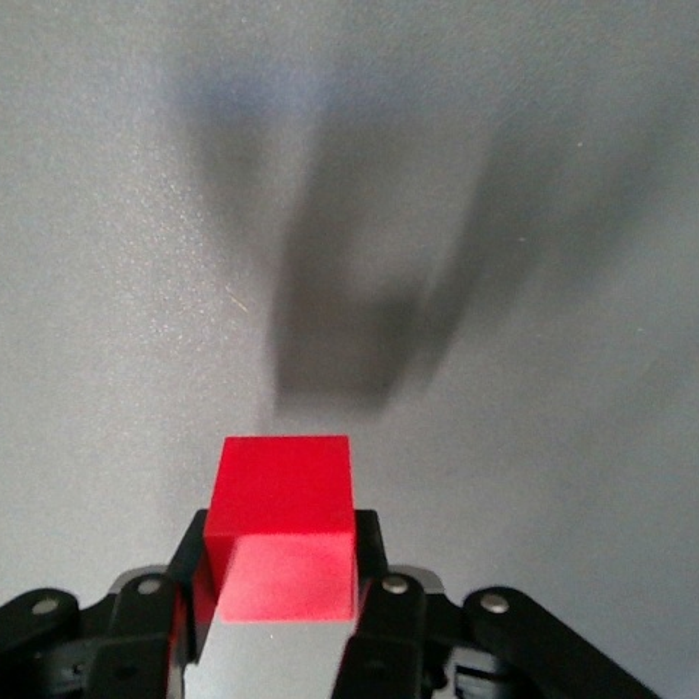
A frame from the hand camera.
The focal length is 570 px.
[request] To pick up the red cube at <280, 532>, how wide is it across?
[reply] About 0.033 m
